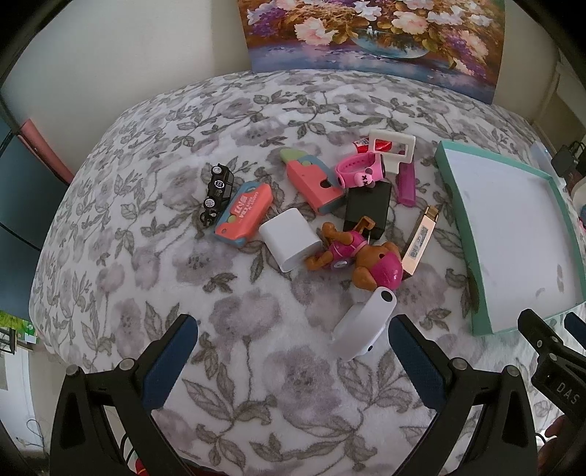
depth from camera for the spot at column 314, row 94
32.0 cm
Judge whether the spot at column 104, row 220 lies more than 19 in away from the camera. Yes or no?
No
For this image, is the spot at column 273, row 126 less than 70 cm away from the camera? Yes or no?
Yes
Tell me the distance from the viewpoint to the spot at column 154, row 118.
39.1 cm
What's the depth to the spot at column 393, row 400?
14.8 cm
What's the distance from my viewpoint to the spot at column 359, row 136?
26.2 cm
